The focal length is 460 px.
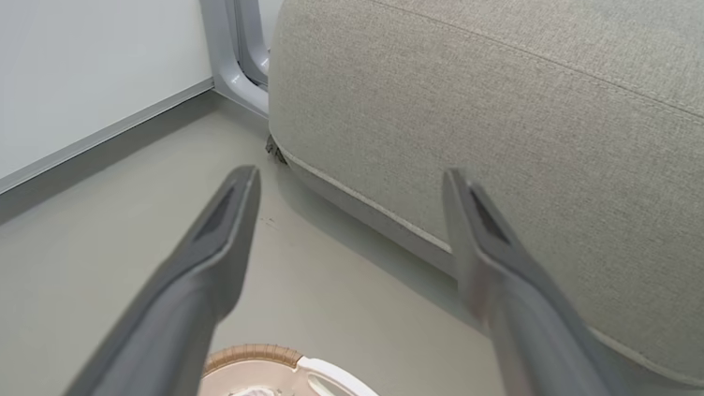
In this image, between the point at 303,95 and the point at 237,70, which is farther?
the point at 237,70

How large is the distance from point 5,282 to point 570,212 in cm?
67.8

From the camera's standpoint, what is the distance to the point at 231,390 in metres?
0.404

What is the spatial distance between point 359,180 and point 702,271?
33.6cm

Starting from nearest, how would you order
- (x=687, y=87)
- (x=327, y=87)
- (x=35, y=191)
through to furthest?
(x=687, y=87) → (x=327, y=87) → (x=35, y=191)

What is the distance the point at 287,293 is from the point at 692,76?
48.2 centimetres

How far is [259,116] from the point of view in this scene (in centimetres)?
87.5

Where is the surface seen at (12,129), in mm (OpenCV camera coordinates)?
(-459, -93, 592)

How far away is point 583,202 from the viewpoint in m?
0.384

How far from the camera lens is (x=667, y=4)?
1.286 ft

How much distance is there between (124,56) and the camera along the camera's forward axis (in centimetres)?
67.0

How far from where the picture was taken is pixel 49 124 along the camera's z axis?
0.628 m

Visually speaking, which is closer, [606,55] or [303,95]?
[606,55]

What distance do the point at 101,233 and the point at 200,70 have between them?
32.7 centimetres

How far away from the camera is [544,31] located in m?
0.389

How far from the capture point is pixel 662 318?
1.277ft

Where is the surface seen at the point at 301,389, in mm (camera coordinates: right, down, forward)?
(-43, 169, 402)

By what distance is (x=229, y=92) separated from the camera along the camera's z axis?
0.803 m

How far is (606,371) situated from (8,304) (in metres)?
0.685

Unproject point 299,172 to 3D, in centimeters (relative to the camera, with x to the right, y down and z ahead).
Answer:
(-7.2, -3.8, 63.5)

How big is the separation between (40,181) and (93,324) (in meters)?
0.305

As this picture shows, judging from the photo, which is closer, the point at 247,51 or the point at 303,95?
the point at 303,95

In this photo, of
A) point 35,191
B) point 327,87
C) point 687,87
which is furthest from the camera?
point 35,191
